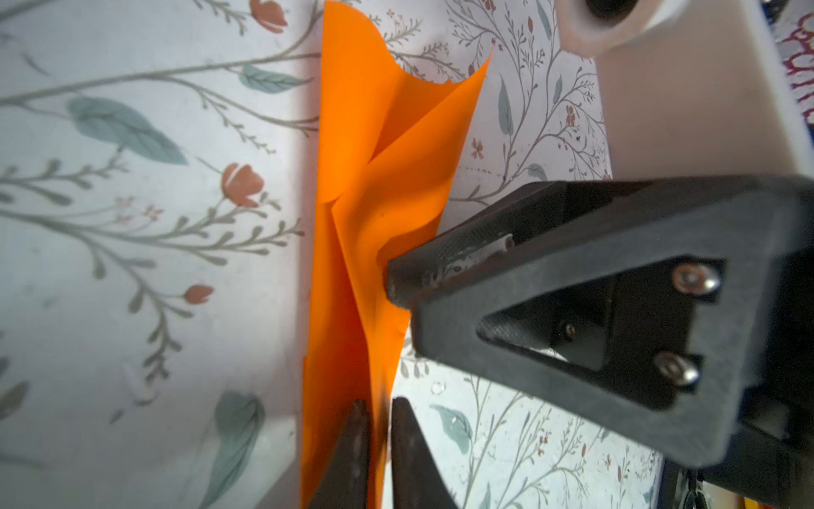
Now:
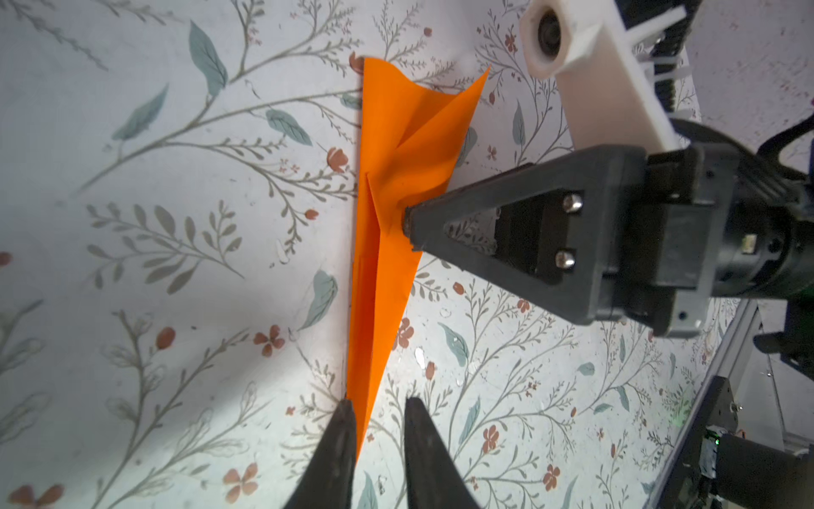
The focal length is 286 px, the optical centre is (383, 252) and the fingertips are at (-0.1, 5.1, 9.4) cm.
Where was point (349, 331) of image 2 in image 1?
[300, 479]
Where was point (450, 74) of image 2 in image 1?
[415, 37]
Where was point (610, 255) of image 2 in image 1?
[758, 362]
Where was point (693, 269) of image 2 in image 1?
out of view
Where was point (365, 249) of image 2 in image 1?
[329, 332]
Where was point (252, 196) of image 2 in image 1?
[49, 285]
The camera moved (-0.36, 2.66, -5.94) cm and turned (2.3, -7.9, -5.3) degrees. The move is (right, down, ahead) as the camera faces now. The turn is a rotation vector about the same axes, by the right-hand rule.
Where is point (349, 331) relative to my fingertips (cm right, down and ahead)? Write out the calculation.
Match in image 1: (300, 479)
Lens distortion: small
Without the rotation = (300, 479) rotated by (-2.3, 7.9, 5.3) degrees = (319, 483)
Parallax in y = 483 − 331 = 152 px
Pixels from centre = 483 − 252 = 231 px
Depth = (focal length × move down − pixels from centre × move ahead) ÷ parallax = (286 × 2.66 − 231 × (-5.94)) ÷ 152 = (760.76 − (-1372.14)) ÷ 152 = 2132.9 ÷ 152 = 14.0 cm
Right of the camera ≈ -1.6 cm
Down from the camera ≈ 3.6 cm
From the fingertips = (right, down, depth) − fingertips = (-1.6, 3.6, 14.0) − (-0.1, 5.1, 9.4) = (-1.5, -1.5, 4.6) cm
Would closing now pinch that exact spot? no
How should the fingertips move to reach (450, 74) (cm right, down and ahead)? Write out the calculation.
Match in image 1: (415, 37)
Lens distortion: small
Without the rotation = (415, 37) rotated by (-2.3, 7.9, 5.3) degrees = (474, 54)
Parallax in x = 474 − 450 = 24 px
Pixels from centre = 474 − 383 = 91 px
Depth = (focal length × move right − pixels from centre × move ahead) ÷ parallax = (286 × (-0.36) − 91 × (-5.94)) ÷ 24 = (-102.96 − (-540.54)) ÷ 24 = 437.58 ÷ 24 = 18.2 cm
Right of the camera ≈ 4.3 cm
Down from the camera ≈ -10.7 cm
From the fingertips = (right, down, depth) − fingertips = (4.3, -10.7, 18.2) − (-0.1, 5.1, 9.4) = (4.4, -15.8, 8.8) cm
Would closing now pinch that exact spot? no
